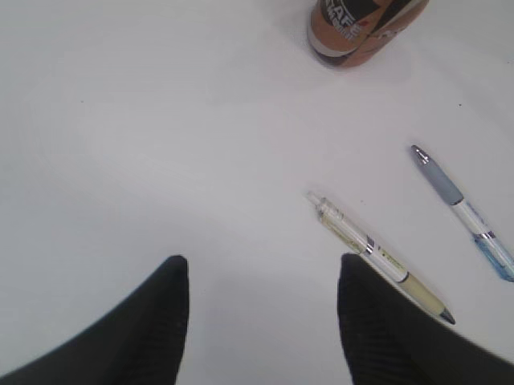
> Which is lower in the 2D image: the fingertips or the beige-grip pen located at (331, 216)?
The fingertips
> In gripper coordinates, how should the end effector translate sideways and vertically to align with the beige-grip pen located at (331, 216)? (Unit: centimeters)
Right: 5.1 cm and down: 5.8 cm
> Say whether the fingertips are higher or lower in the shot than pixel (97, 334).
Higher
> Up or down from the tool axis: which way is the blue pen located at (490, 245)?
Down
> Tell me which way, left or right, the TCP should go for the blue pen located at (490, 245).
Right
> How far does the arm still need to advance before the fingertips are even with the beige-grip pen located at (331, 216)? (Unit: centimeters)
16.2 cm
